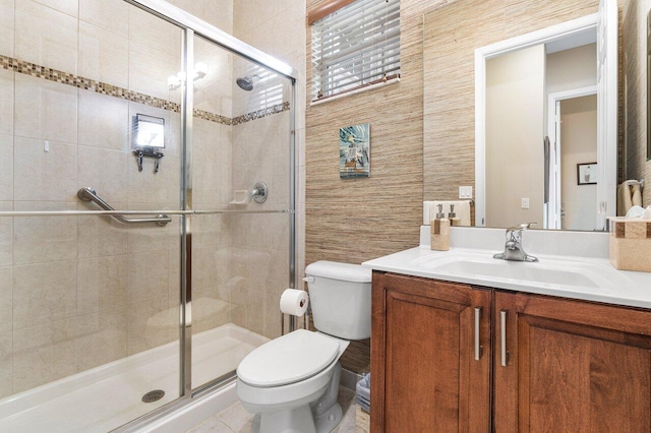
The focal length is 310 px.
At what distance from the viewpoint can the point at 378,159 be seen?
172cm

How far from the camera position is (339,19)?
1.91 meters

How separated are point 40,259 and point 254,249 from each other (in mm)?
1127

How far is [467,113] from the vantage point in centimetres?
144

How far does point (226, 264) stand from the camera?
6.79 feet

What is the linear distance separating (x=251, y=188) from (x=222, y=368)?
1126mm

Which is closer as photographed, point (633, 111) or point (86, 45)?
point (633, 111)

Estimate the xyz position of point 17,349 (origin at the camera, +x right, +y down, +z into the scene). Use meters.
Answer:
(-1.53, 0.66, 1.53)

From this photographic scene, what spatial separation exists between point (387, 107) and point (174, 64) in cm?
121

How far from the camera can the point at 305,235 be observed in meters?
2.07

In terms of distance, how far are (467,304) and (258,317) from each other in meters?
1.62

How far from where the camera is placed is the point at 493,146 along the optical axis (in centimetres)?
139

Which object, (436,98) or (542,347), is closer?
(542,347)

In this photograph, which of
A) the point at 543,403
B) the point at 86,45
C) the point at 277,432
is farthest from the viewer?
the point at 86,45

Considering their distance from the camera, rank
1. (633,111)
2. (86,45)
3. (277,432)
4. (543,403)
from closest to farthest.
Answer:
(543,403)
(633,111)
(277,432)
(86,45)

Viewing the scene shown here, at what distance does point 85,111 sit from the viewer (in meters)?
1.64

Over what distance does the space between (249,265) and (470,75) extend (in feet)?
5.66

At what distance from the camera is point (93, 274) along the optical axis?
5.76 ft

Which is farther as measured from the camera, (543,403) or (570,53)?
(570,53)

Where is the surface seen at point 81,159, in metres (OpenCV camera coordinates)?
(-1.31, -0.31, 1.65)

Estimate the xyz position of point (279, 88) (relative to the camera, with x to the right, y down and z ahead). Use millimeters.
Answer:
(-316, -872, 2096)

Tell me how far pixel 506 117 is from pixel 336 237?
42.4 inches

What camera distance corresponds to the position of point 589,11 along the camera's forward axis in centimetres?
118
